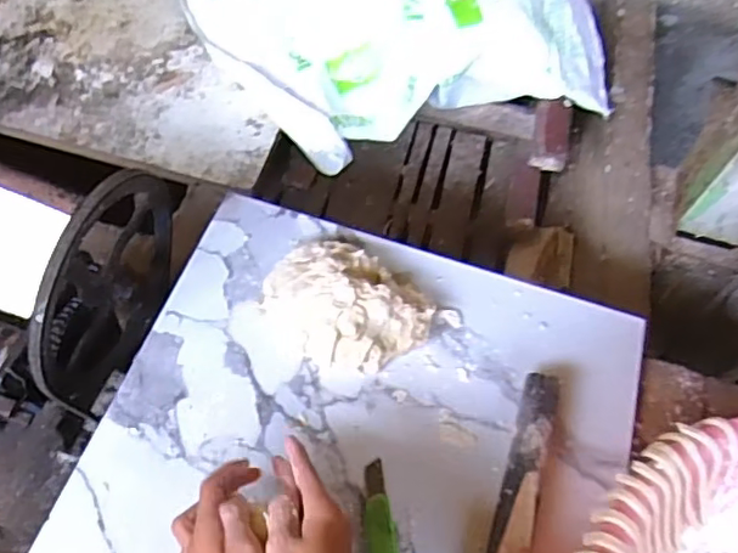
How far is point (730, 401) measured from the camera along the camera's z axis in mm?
771

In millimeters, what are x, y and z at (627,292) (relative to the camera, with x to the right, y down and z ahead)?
(396, 25, 1099)

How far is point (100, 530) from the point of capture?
59.9cm

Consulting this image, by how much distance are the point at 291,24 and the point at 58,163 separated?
45.0 centimetres

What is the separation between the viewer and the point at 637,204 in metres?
1.198

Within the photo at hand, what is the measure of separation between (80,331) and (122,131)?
52.6 cm

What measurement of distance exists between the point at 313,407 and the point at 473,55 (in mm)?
697

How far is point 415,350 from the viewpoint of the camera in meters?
0.737

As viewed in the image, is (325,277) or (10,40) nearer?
(325,277)

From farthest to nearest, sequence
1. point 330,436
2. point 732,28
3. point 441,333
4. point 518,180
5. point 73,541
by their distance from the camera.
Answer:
point 732,28
point 518,180
point 441,333
point 330,436
point 73,541

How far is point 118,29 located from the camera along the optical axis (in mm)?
1265

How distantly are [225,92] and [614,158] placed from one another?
2.272ft

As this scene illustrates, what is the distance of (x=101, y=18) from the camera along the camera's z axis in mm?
1273

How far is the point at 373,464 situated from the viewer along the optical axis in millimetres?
662

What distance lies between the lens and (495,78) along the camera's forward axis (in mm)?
1208

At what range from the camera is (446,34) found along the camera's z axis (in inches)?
43.72

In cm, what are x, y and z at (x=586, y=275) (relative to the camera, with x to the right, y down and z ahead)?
(36.4, -0.1, 119.8)

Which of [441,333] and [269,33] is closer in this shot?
[441,333]

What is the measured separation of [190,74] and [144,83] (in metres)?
0.083

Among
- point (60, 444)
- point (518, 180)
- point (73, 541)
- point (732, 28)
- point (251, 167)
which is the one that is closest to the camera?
point (73, 541)

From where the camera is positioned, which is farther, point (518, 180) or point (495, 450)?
point (518, 180)

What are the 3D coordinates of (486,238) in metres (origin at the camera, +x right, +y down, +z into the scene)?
(0.215, -0.069, 1.297)

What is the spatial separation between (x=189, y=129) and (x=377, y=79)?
12.84 inches
